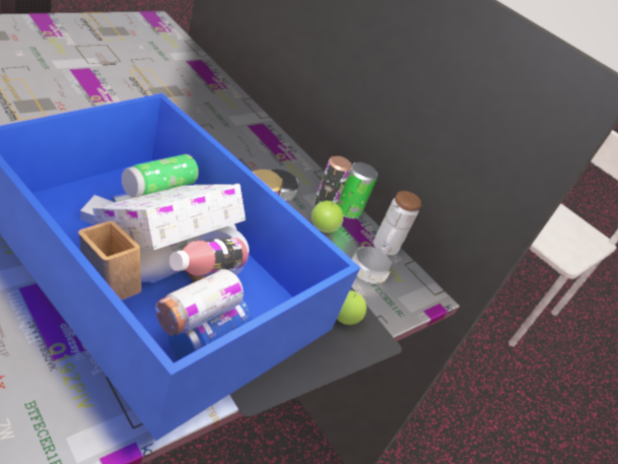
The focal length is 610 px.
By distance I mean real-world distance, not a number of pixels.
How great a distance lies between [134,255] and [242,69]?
113.7 centimetres

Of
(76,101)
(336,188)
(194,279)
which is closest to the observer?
(194,279)

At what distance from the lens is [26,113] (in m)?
1.401

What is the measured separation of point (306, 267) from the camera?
113.8cm

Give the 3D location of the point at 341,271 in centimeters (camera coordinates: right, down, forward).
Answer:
(5.5, 6.8, 103.9)

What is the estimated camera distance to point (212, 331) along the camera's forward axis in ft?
3.214

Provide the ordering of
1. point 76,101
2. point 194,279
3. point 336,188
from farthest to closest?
1. point 76,101
2. point 336,188
3. point 194,279

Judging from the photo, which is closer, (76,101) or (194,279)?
(194,279)

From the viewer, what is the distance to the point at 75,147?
121.2 centimetres

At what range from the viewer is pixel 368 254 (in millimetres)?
1312

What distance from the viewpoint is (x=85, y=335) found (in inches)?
38.02

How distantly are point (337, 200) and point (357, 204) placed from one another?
0.158ft

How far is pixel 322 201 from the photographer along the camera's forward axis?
1.413 meters

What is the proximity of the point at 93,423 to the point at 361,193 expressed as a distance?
765 millimetres

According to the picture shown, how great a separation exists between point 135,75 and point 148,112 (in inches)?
16.88

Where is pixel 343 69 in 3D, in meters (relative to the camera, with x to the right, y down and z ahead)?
(0.091, -0.426, 1.591)

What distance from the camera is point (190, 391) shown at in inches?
34.38

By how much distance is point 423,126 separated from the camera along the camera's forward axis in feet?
4.692

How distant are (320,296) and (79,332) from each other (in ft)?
1.306

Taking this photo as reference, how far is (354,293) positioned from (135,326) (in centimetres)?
46.9

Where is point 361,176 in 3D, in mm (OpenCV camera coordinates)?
(119, -126, 1371)

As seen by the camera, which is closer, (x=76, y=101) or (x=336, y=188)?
(x=336, y=188)
